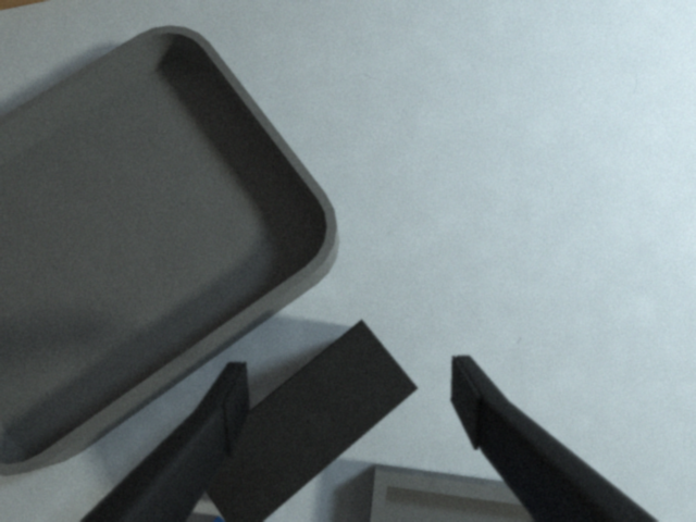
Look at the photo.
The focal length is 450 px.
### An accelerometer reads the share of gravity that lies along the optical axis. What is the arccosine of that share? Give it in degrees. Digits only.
14

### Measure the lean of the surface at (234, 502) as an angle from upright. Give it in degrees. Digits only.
90

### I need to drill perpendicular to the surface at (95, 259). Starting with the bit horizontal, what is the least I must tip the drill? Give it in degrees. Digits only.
90

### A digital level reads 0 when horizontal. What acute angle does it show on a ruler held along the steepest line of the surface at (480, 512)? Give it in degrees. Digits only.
0

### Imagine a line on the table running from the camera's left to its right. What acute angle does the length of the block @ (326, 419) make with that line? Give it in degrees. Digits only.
39

